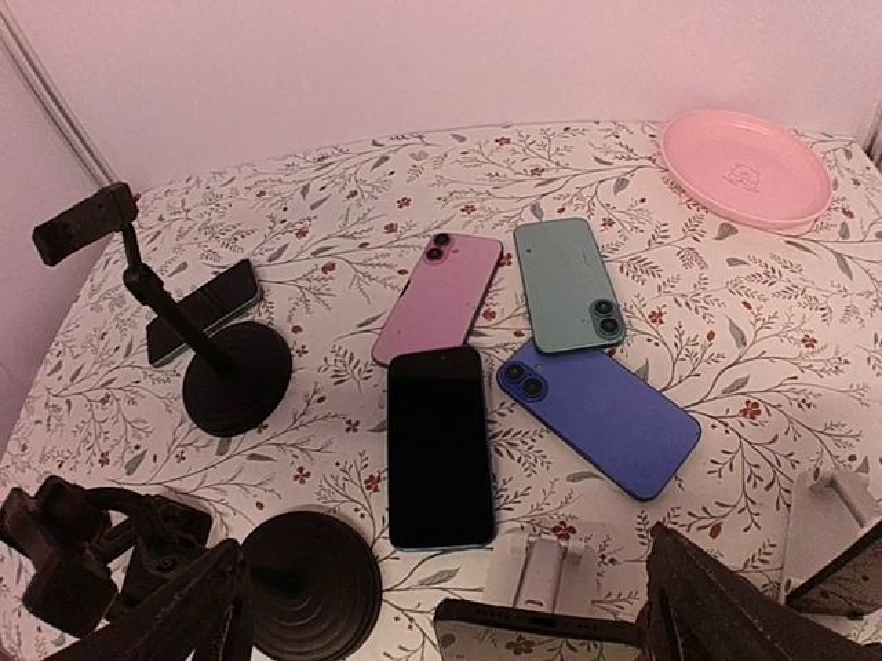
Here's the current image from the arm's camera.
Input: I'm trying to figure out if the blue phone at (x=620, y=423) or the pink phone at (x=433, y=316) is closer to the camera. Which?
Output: The blue phone
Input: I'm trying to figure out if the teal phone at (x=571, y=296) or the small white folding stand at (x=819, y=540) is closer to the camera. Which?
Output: The small white folding stand
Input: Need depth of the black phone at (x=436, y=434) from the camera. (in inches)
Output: 12.5 in
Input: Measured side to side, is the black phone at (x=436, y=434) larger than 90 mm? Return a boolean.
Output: False
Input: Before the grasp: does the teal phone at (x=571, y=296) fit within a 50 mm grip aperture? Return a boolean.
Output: False
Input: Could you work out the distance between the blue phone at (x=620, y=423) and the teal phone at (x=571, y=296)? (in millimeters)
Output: 110 mm
